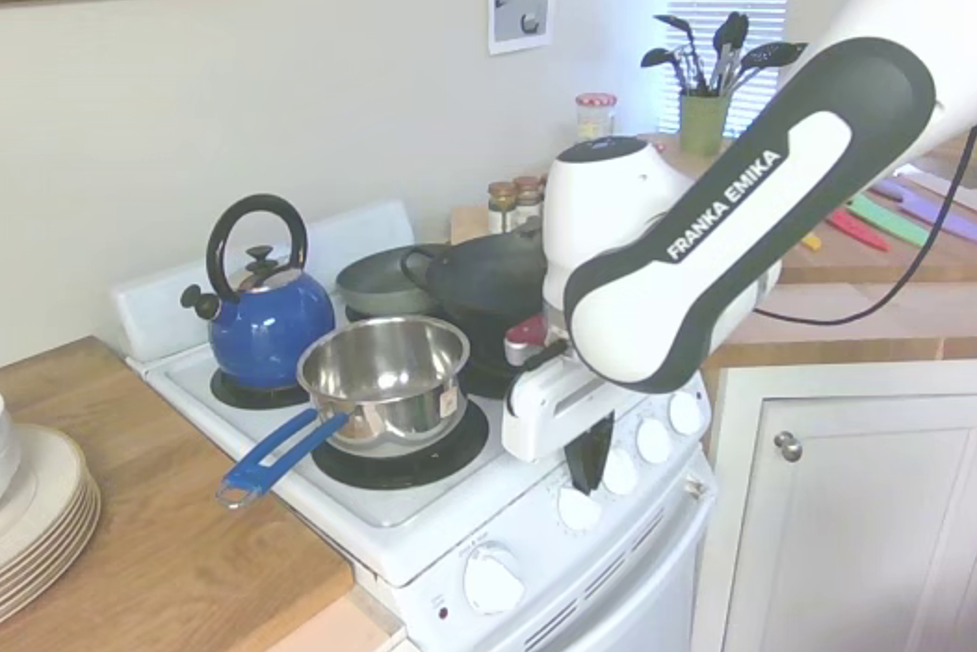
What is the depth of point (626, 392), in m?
0.667
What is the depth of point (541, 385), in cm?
58.5
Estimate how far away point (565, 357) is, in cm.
60.7
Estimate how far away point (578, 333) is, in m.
0.476
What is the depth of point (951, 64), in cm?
33.5
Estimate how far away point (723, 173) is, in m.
0.393
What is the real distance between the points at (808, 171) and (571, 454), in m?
0.396
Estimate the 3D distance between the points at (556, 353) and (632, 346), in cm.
15.3
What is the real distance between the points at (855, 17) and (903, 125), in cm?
6.0
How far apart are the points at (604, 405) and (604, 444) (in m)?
0.059
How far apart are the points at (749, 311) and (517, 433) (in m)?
0.208
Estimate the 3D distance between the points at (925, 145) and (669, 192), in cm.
17.6
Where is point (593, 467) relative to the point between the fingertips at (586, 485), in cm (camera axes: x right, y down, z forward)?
0.1, -2.5, -2.6
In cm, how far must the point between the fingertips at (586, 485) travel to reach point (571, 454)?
4.8
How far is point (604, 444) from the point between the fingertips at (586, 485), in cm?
5.4
